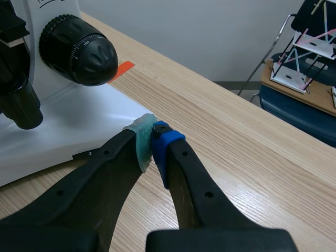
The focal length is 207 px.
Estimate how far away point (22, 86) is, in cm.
15.0
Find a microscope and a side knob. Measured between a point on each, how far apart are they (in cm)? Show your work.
Microscope: at (79, 113), depth ≈ 23.4 cm
Side knob: at (79, 50), depth ≈ 17.0 cm
Gap in the image plane ≈ 5.7 cm
Depth gap = 23.4 − 17.0 = 6.4 cm
Straight-line distance = √(gap in the image plane² + depth gap²) = √(5.7² + 6.4²) = 8.6 cm
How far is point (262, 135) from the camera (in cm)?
33.4
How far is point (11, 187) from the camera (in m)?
0.23
